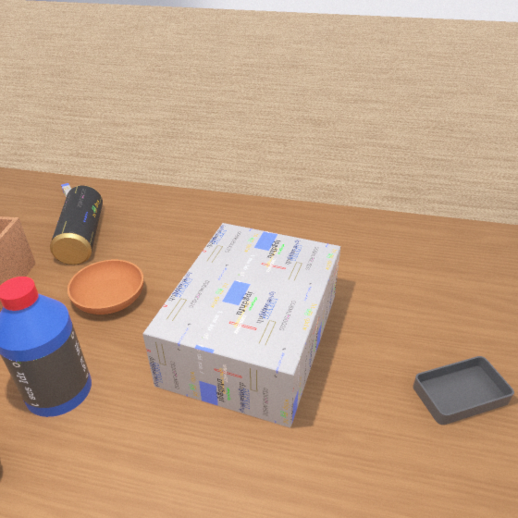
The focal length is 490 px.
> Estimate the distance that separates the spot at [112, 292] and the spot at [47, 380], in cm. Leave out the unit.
17.9
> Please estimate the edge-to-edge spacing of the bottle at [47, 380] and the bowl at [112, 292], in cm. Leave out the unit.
6.0
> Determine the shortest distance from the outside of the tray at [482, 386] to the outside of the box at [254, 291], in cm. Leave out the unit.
10.7
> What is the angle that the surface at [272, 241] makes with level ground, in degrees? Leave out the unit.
0
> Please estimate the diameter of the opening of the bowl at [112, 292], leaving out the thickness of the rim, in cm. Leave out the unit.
8.6
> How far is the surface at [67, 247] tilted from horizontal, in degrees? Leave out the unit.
90
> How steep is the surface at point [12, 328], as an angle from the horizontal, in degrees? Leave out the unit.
54
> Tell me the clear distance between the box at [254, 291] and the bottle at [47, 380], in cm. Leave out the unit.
6.7
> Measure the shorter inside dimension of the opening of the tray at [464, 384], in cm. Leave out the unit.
4.9
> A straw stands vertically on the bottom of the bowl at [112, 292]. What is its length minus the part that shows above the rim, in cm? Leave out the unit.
2.1
